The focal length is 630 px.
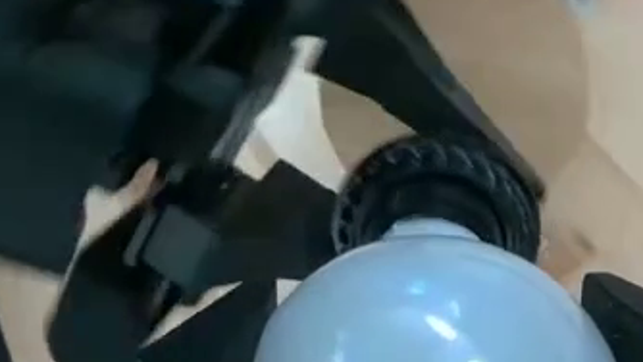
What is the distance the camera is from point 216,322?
0.282ft

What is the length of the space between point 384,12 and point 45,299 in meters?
0.508

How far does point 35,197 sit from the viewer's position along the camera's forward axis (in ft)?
0.385

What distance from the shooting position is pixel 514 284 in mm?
86

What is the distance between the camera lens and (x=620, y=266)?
37.4 cm

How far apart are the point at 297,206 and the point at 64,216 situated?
0.088 metres

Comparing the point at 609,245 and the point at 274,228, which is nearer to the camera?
the point at 274,228

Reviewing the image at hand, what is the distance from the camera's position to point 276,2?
15.9cm

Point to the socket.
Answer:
(436, 197)

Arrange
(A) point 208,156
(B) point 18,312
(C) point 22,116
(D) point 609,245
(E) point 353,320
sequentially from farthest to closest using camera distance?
1. (B) point 18,312
2. (D) point 609,245
3. (A) point 208,156
4. (C) point 22,116
5. (E) point 353,320

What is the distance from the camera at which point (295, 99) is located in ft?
1.685

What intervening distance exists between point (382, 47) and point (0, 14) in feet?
0.262

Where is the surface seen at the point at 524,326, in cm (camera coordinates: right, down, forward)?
(2.7, 1.9, 8.1)

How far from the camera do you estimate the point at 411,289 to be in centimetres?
8.4

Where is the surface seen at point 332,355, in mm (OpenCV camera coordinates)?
(2, 23, 81)

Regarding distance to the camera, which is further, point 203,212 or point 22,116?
point 203,212

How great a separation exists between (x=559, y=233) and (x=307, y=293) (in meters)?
0.345

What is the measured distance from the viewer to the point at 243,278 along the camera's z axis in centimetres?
18.0
